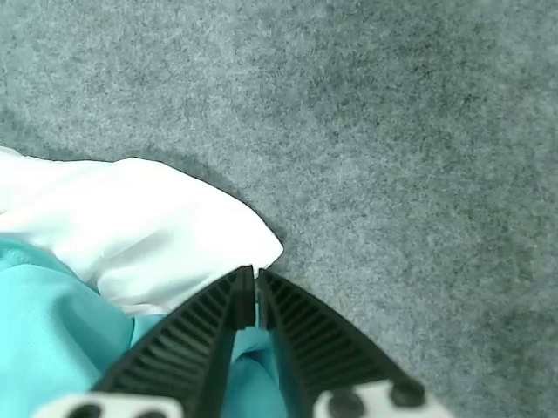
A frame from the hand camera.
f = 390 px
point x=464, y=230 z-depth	0.216 meters
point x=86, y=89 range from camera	0.222 meters
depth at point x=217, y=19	0.209 meters
